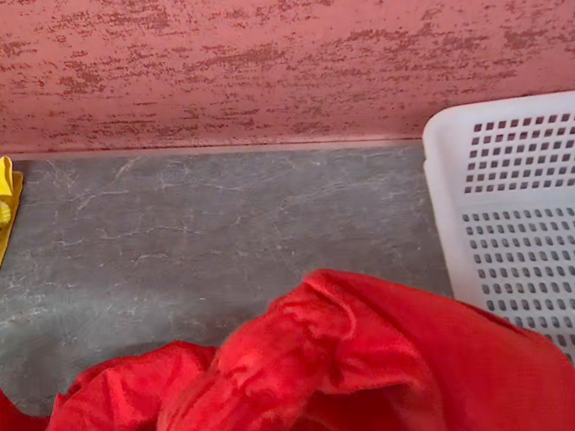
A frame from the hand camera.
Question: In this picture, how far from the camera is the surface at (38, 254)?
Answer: approximately 0.544 m

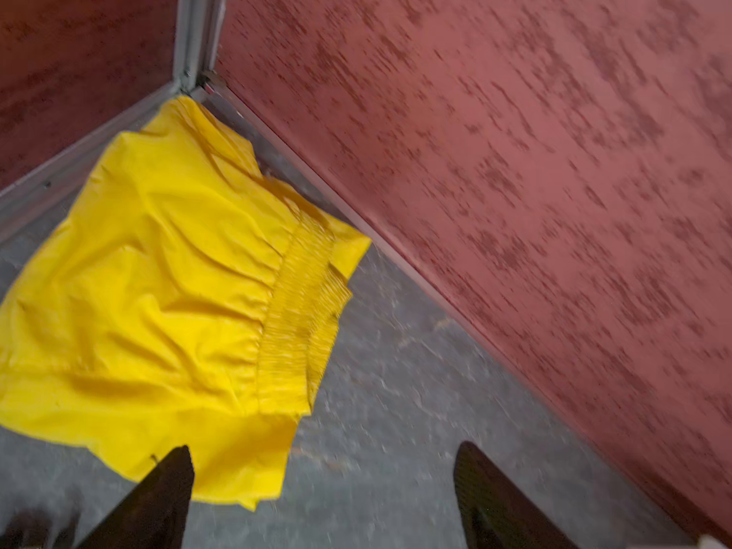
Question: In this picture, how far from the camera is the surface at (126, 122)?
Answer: approximately 0.372 m

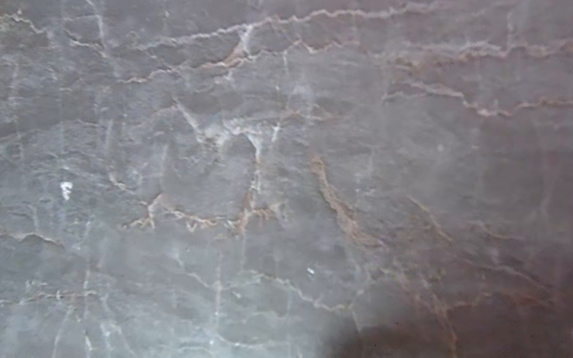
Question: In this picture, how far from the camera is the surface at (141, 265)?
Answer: approximately 0.131 m

